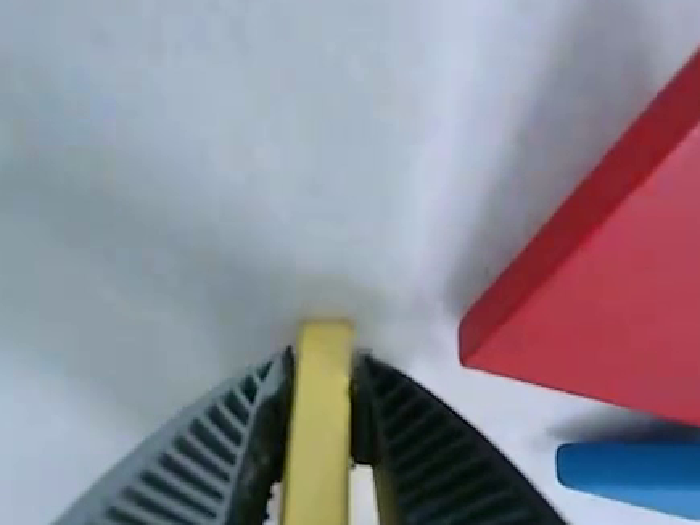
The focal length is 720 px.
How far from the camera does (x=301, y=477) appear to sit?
103mm

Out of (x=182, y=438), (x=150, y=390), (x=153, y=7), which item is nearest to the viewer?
(x=153, y=7)

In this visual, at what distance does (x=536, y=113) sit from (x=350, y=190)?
0.026 metres

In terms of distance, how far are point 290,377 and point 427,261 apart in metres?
0.030

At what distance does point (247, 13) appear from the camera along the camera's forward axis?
0.081 m

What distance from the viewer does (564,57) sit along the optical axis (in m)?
0.086

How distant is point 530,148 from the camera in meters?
0.094

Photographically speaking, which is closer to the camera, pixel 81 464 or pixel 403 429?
pixel 403 429

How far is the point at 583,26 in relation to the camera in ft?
0.273

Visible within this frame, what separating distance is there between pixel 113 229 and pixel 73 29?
0.028 meters

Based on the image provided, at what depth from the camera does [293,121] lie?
3.54 inches

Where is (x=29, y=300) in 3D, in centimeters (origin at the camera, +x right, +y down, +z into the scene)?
(-4.7, 0.6, 10.7)

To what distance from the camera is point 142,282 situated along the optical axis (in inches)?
4.18

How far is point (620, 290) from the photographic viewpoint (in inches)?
3.96

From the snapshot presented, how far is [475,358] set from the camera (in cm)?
11.1

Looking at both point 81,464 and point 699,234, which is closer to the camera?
point 699,234

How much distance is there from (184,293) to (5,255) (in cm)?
2.5

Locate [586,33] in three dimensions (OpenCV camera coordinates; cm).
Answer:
(2.7, -2.6, 8.4)

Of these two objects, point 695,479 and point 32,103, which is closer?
point 32,103

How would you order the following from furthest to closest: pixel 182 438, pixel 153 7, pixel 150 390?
pixel 150 390
pixel 182 438
pixel 153 7

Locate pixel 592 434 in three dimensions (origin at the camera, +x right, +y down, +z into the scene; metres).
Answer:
(0.045, 0.032, 0.137)

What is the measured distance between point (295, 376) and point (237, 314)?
14 mm

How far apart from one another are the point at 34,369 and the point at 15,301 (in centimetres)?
1.5
